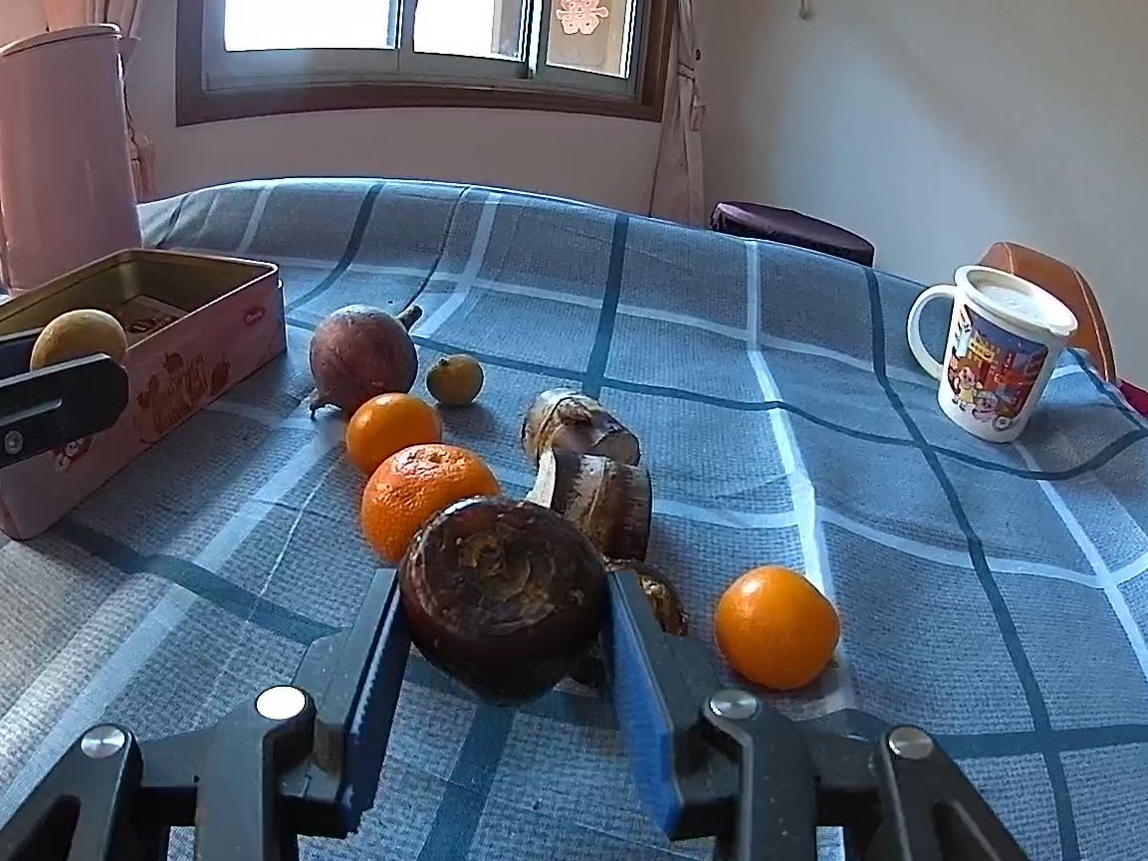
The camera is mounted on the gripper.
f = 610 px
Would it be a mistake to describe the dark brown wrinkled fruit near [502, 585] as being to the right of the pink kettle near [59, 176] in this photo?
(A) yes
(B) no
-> B
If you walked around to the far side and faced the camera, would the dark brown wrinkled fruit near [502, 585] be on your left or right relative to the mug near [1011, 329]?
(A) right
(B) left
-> A
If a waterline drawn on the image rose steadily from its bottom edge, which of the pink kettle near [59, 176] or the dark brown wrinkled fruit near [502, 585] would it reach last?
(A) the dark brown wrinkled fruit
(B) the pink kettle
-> B
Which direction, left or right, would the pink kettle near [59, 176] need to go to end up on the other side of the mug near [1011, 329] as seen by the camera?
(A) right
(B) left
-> A
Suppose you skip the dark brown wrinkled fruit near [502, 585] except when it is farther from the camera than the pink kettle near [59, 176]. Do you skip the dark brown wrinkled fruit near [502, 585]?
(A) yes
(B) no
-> A
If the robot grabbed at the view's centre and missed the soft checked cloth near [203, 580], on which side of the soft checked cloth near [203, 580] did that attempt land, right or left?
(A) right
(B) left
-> A
